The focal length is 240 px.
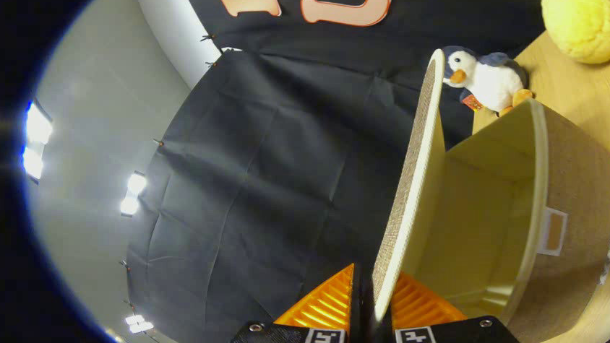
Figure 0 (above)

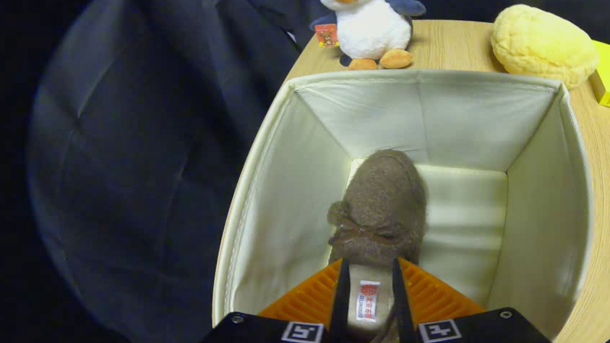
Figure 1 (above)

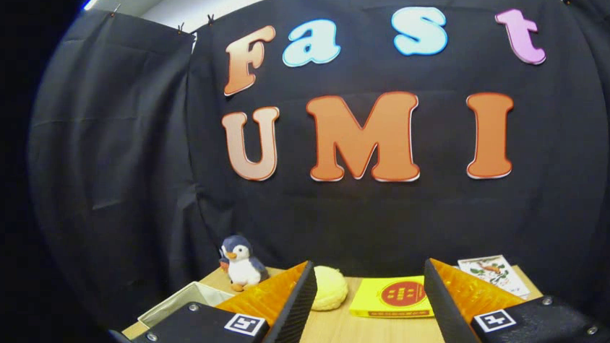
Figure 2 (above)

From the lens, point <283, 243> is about 0.979 m away.
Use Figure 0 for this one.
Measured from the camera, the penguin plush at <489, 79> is 0.327 m away.
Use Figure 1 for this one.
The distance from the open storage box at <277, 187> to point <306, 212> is 0.051 m.
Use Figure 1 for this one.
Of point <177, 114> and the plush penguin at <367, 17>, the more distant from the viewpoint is point <177, 114>.
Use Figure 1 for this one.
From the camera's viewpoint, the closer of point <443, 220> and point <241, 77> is point <443, 220>.
